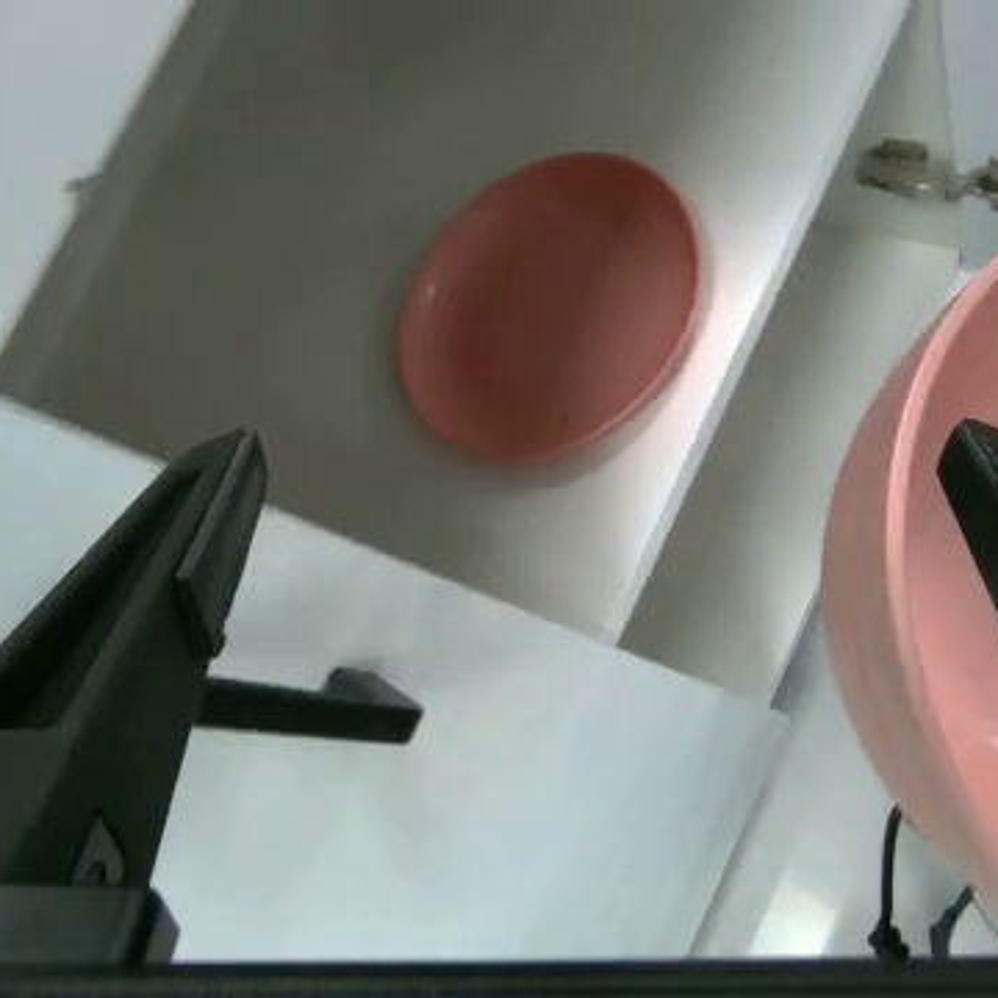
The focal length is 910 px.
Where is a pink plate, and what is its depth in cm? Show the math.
Pixel: (555, 292)
Endpoints: (433, 427), (670, 189)
Size in the image = √((670 − 433)² + (427 − 189)²) = 336 px
Real size ≈ 16.4 cm
Distance = focal length × real size ÷ size in the image = 910 × 16.4 ÷ 336 = 44.4 cm
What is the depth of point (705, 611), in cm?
66.2
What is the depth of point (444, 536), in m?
0.454
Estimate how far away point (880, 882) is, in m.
0.667
